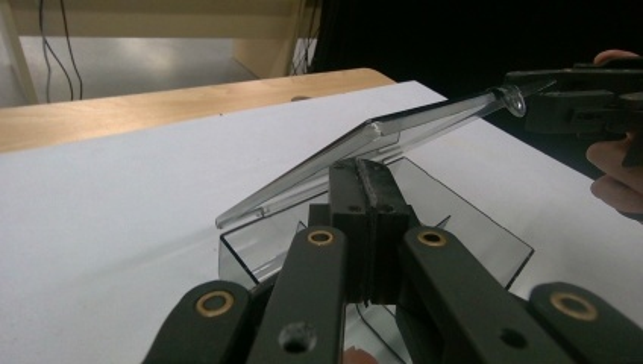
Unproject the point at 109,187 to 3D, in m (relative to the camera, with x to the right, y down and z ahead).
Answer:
(-0.156, 0.004, 0.242)

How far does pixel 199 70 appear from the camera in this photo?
6.618 feet

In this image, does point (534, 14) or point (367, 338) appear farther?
point (534, 14)

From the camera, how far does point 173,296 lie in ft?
0.628

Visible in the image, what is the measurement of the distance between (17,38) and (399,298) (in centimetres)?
156.5

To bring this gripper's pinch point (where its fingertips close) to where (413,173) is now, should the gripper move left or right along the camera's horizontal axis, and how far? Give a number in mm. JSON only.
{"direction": "right", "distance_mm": 70}

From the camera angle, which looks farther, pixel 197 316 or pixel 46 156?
pixel 46 156

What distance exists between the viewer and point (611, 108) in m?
0.193

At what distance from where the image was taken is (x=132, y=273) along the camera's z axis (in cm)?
19.6

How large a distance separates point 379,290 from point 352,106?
1.304ft

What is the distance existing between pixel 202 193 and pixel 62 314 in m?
0.116

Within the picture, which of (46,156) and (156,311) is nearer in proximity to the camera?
(156,311)

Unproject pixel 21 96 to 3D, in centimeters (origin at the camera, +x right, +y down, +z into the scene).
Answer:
(-124.6, -35.8, 136.0)

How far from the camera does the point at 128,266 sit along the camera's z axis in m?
0.198

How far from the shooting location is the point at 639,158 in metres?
0.208

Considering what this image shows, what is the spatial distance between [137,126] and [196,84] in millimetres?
1703

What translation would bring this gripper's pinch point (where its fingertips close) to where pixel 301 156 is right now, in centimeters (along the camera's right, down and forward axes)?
(-3.0, -2.7, 22.2)

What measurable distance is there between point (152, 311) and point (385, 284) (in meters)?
0.156

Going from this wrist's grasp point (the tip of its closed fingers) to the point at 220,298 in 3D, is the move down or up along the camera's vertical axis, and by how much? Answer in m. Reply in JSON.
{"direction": "down", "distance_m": 0.019}

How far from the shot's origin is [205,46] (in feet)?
7.649

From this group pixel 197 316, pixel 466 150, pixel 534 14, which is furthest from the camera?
pixel 534 14

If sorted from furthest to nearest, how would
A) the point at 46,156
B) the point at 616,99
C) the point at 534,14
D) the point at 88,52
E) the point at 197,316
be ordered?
the point at 88,52 → the point at 534,14 → the point at 46,156 → the point at 616,99 → the point at 197,316

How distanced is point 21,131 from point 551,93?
0.417 meters

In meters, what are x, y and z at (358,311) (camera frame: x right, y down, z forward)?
(0.024, 0.083, 0.210)

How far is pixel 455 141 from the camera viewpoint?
451 mm

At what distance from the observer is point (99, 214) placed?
0.221 m

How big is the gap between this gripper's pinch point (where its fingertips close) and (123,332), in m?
0.149
